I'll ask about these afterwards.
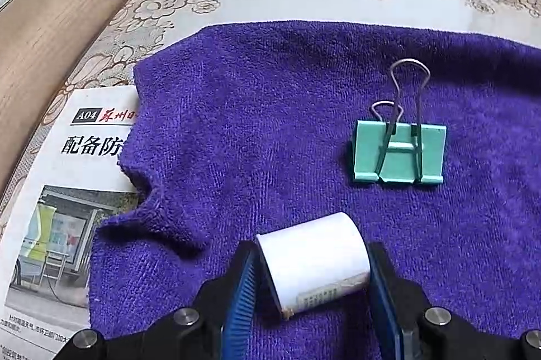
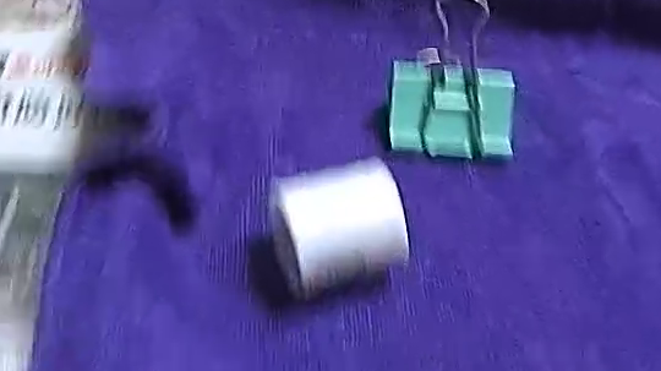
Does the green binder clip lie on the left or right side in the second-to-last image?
right
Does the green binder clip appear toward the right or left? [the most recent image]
right
